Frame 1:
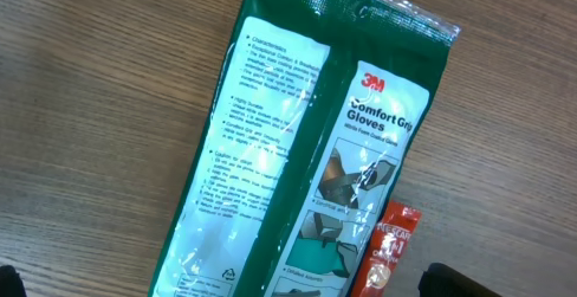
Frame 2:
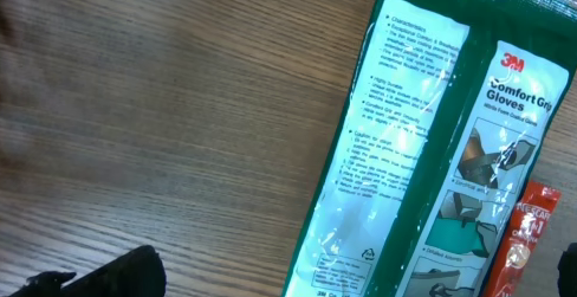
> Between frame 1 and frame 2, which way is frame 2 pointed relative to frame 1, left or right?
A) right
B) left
B) left
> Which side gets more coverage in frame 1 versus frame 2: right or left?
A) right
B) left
A) right
